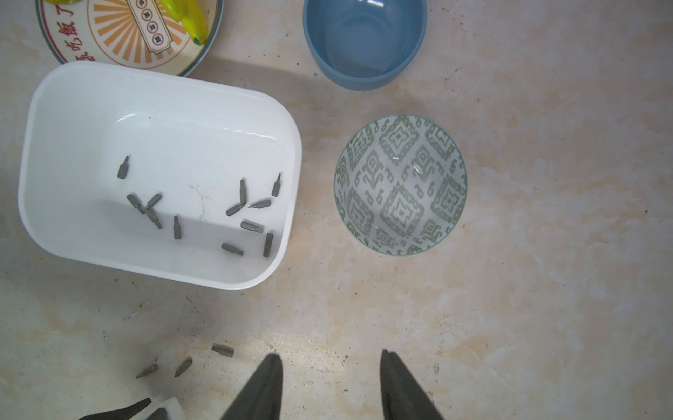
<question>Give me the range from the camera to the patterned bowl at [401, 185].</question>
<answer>256mm</answer>
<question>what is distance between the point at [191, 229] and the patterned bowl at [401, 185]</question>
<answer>241mm</answer>
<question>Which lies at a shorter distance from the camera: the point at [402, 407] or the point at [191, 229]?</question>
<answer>The point at [402, 407]</answer>
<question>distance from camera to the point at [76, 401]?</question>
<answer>279mm</answer>
